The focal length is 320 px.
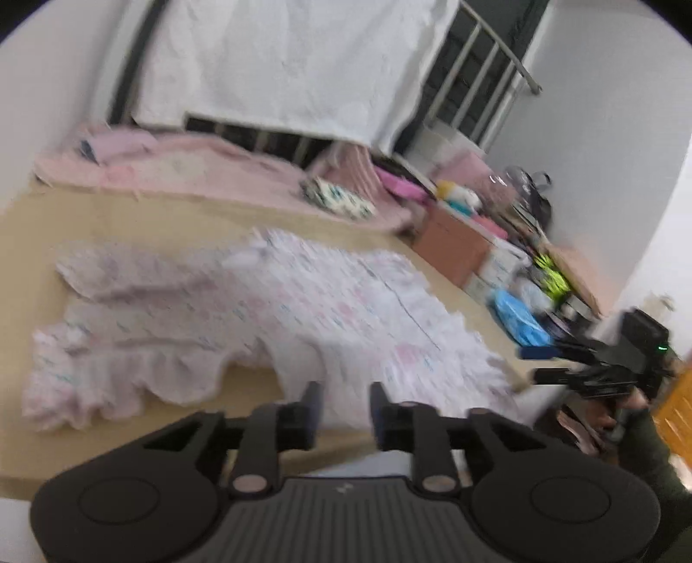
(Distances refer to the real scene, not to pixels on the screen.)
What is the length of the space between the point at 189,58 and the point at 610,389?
92.3 cm

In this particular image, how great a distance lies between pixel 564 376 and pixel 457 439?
0.283 meters

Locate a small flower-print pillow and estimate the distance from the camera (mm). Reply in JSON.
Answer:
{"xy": [337, 199], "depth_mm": 666}

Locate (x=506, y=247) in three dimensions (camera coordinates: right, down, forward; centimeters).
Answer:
(35.1, -14.7, 62.9)

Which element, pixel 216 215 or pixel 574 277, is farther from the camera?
pixel 574 277

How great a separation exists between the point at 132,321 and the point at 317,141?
813 millimetres

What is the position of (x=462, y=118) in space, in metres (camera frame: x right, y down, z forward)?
(0.448, -0.744, 0.997)

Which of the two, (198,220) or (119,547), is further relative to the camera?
(198,220)

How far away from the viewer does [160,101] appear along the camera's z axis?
50.8 centimetres

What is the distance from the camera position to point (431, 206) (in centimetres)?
81.7

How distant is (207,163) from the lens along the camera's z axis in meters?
0.586

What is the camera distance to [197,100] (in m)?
0.569

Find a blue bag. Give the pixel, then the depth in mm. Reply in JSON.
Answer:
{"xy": [515, 316], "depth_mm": 583}

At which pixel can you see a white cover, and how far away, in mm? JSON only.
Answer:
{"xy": [294, 65], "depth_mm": 615}

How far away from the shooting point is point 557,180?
0.989 m

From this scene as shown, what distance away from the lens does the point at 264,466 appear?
66 millimetres

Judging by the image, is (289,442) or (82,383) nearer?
(289,442)

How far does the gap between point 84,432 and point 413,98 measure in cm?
102.4

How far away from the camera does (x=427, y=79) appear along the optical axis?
829 mm

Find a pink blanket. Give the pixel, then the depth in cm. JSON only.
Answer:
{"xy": [208, 173], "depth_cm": 55.5}

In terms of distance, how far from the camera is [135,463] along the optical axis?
58mm
